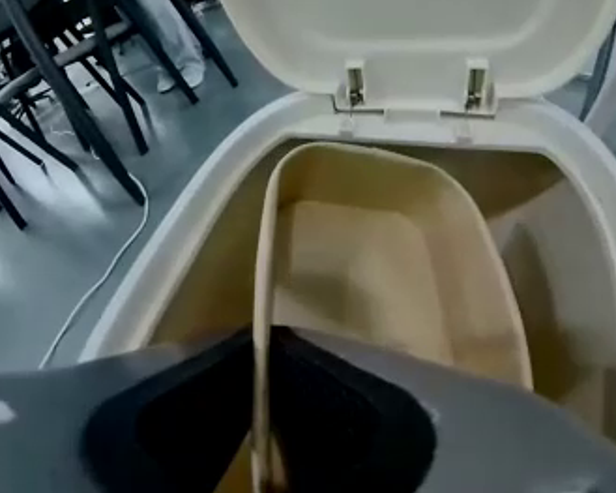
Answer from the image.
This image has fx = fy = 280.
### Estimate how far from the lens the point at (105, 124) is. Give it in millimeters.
Around 1188mm.

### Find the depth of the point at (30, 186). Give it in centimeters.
102.0cm, roughly.

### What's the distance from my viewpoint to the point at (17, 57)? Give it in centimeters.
Approximately 98.4cm.

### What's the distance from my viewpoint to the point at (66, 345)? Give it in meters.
Approximately 0.582m.

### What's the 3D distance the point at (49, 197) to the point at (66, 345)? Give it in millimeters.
Around 772mm.

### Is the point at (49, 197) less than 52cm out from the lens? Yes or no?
no

